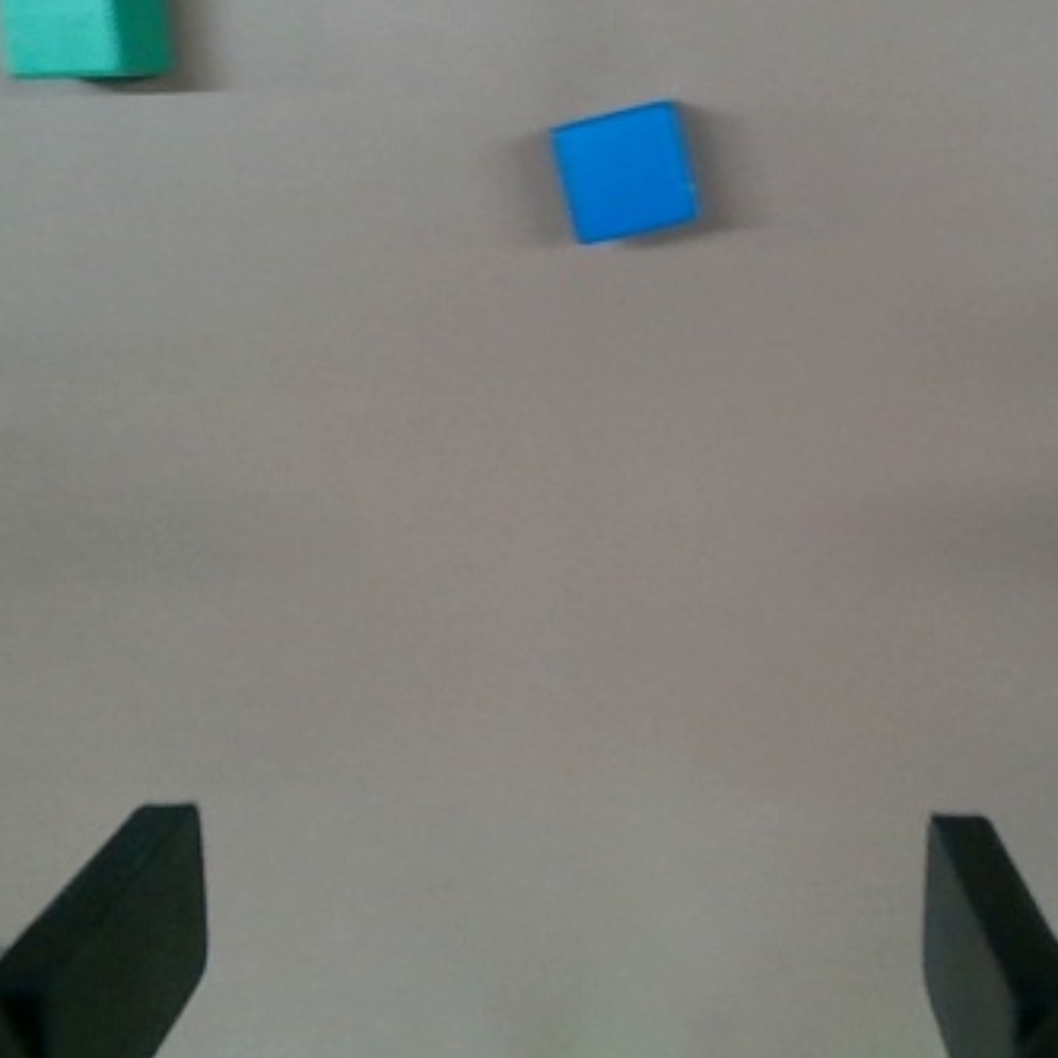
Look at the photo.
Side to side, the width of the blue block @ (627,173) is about 52 mm.
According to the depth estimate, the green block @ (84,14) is 494 mm from the camera.
